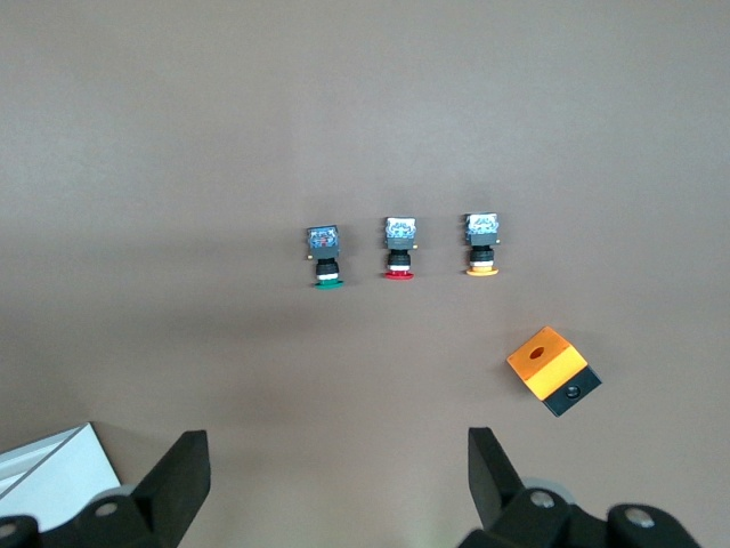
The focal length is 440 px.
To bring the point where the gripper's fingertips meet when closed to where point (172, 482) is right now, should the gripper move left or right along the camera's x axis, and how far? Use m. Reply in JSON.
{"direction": "left", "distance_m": 0.043}

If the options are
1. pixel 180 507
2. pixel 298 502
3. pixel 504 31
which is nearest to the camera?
pixel 180 507

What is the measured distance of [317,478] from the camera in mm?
638

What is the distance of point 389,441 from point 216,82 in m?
0.52

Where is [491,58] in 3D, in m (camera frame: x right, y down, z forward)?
(0.145, -0.256, 0.517)

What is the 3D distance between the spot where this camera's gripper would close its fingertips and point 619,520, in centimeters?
9.5

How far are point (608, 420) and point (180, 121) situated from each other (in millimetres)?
694

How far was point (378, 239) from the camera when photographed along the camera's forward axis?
0.56 m

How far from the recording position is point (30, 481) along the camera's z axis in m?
0.49

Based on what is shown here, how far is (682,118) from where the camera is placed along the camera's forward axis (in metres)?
0.53

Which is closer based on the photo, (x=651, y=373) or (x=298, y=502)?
(x=651, y=373)

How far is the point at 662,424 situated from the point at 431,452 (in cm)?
32.7

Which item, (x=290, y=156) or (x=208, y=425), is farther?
(x=208, y=425)

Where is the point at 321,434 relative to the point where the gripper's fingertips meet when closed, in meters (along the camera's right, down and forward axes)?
(-0.055, 0.164, 0.459)

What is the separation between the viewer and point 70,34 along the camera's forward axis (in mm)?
515

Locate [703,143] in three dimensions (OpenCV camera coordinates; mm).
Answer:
(411, -163, 536)

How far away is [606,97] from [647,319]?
0.29 m

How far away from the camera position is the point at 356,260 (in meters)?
0.57

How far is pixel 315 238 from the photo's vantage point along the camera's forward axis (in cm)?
53.7

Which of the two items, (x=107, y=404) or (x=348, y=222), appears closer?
(x=348, y=222)

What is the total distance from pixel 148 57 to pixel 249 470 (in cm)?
56.0

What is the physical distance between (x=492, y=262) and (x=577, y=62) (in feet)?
0.84

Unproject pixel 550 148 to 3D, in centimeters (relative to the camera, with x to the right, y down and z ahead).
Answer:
(22.4, -15.6, 53.9)

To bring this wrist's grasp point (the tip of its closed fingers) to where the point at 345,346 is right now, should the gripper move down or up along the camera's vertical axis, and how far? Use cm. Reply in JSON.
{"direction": "down", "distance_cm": 3.5}

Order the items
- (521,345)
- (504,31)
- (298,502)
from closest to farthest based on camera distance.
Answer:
(504,31) → (521,345) → (298,502)

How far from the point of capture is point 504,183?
54.8 centimetres

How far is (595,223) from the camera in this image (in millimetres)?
558
